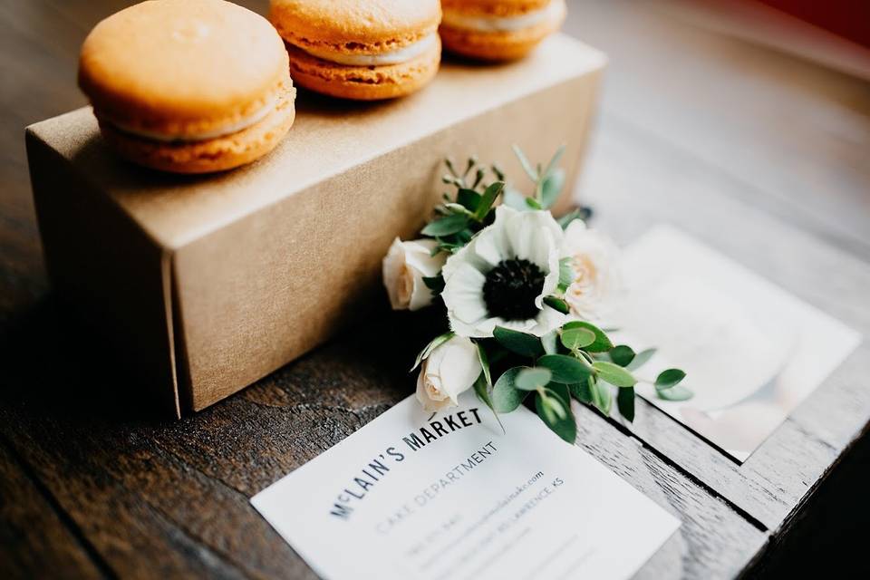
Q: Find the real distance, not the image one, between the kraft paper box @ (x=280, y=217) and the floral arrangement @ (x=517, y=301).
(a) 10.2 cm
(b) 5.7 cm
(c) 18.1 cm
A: b
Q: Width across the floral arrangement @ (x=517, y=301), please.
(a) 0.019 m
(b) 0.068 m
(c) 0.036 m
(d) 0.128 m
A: b
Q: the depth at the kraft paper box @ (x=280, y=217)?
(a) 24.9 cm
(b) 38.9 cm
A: a
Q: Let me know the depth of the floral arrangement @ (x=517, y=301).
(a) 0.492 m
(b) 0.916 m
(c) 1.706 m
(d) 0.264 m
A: d
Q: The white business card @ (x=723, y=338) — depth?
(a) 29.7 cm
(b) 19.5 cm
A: a
